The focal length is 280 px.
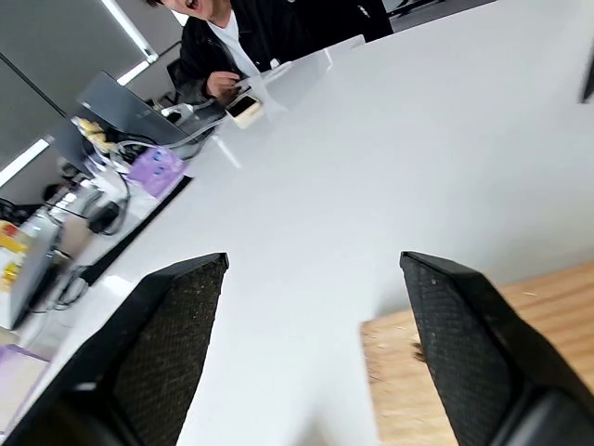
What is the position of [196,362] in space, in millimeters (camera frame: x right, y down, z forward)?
(-30, 33, 77)

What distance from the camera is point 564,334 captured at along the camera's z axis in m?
0.132

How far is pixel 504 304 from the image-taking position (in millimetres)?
61

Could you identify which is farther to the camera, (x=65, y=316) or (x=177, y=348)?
(x=65, y=316)

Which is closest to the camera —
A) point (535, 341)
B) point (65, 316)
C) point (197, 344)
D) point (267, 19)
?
point (535, 341)

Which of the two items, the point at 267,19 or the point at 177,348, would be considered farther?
the point at 267,19

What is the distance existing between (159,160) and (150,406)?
0.813 meters

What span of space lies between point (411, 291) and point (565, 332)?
0.328 feet

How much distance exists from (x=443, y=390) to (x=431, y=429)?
0.098m

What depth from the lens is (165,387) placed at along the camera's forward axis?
62 mm

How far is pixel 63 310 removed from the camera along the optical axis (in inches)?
22.93

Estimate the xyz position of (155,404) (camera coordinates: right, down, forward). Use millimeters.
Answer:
(-31, 34, 58)

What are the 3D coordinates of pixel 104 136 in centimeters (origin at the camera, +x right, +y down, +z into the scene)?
(-55.5, -28.9, 77.9)

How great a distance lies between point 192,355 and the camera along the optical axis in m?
0.075

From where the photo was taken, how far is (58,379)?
0.157 ft

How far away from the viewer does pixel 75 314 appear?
54.4 cm

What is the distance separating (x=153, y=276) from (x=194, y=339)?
0.020m

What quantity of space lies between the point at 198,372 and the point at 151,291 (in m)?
0.029

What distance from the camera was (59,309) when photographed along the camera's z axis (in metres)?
0.595

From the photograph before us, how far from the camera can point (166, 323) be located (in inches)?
2.47

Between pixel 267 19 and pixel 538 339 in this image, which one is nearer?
pixel 538 339

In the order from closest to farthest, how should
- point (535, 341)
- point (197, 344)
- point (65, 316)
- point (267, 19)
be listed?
point (535, 341) < point (197, 344) < point (65, 316) < point (267, 19)

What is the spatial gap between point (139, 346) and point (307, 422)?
0.177m
